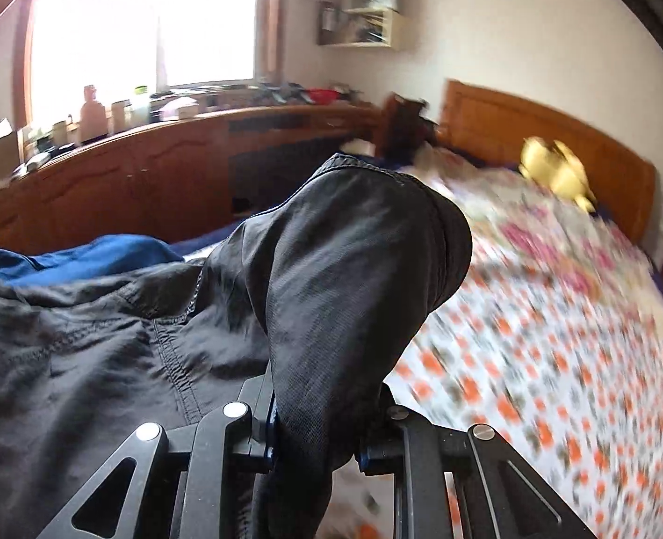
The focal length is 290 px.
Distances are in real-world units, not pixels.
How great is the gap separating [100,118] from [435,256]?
1198 mm

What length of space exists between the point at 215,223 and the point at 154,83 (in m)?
0.821

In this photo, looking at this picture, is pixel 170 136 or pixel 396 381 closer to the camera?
pixel 396 381

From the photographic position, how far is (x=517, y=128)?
3.848 ft

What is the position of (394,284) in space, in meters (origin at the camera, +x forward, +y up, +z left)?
(0.084, -0.004, -0.019)

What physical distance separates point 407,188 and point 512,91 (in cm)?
176.0

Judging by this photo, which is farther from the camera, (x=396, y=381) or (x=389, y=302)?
(x=396, y=381)

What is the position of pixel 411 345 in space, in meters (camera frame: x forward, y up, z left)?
(0.334, -0.091, -0.098)

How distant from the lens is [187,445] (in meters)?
0.060

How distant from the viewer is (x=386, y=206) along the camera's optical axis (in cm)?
9.2

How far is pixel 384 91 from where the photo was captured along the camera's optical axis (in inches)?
64.22

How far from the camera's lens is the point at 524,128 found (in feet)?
3.776

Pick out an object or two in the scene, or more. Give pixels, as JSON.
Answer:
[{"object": "blue garment", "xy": [84, 254]}]

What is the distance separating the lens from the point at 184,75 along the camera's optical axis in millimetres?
1088

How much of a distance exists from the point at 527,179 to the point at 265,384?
145.1cm

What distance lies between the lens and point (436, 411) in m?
0.261

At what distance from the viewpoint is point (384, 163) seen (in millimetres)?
1048

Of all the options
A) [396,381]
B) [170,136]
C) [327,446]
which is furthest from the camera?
[170,136]
